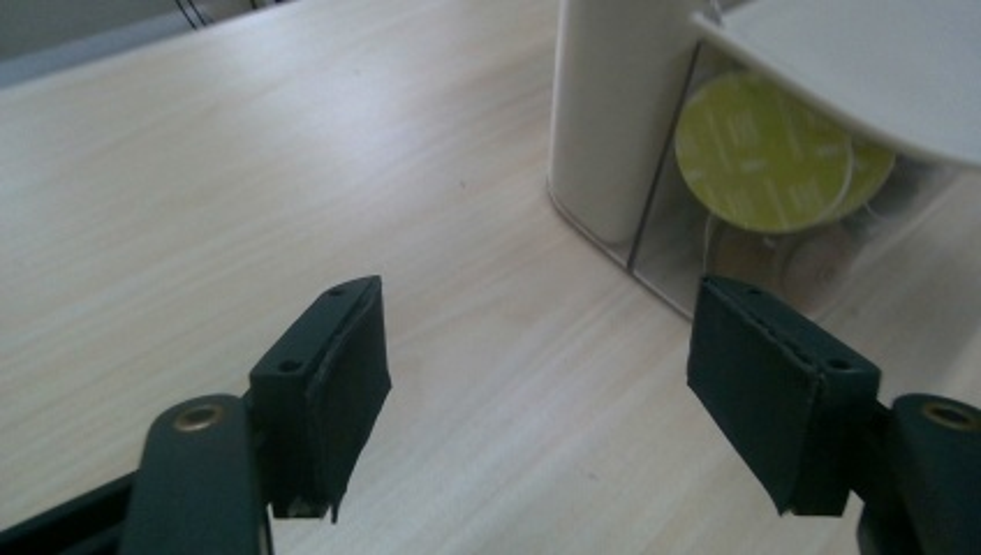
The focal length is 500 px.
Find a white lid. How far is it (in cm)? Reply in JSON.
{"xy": [878, 58], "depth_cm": 14.0}
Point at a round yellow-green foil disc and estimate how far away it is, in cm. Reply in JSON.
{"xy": [762, 151], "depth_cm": 15.2}
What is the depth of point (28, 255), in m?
0.249
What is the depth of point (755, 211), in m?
0.166
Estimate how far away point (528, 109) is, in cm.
32.0
